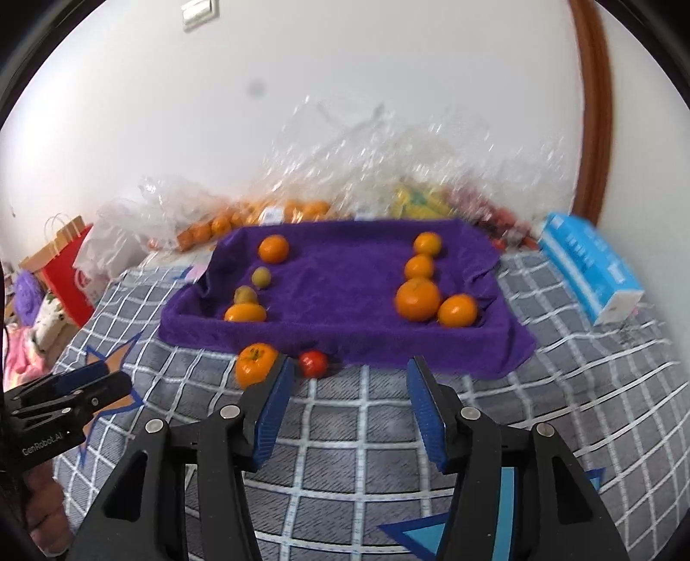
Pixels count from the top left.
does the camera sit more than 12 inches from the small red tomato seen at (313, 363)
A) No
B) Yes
A

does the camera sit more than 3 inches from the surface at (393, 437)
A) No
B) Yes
B

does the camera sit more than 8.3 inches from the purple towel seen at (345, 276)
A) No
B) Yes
B

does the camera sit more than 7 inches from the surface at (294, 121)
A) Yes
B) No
A

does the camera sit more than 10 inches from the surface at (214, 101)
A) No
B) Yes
B

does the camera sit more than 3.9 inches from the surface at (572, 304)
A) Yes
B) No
A

